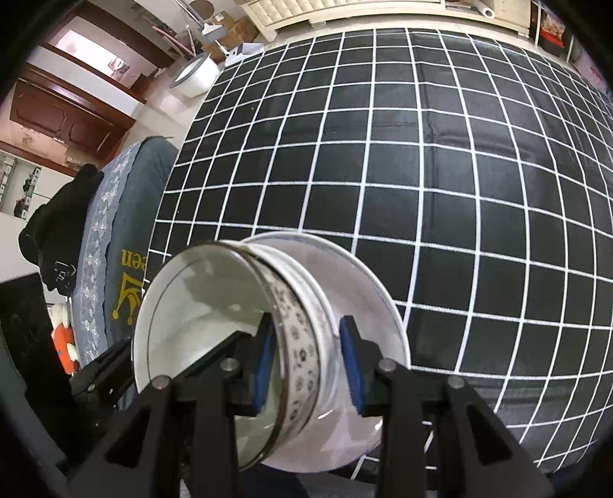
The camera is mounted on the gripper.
Q: Now find how far the point at [293, 96] is from the plate near [367, 299]. Report lengths in cm. No need to be exact.
A: The distance is about 25 centimeters.
Q: How far is the point at [141, 182] located from the point at [331, 111]? Report lengths in cm. No need to be exact.
A: Around 49 centimeters, point to point.
Q: I'd like the distance from the camera to the plate near [367, 299]. Report lengths in cm. No need to be exact.
A: Roughly 14 centimeters from the viewpoint.
Q: What is the depth value of the point at [141, 182]? Report lengths in cm. No need to be exact.
A: 44 centimeters or so.
Q: How far off is the point at [123, 292] from whoever took this picture? Report lengths in cm. No need to be exact.
A: Roughly 42 centimeters.
Q: Tell me how far it is between the point at [410, 141] and the point at [439, 155]. Report lengths in cm. No need to be exact.
A: Best guess: 3 centimeters.
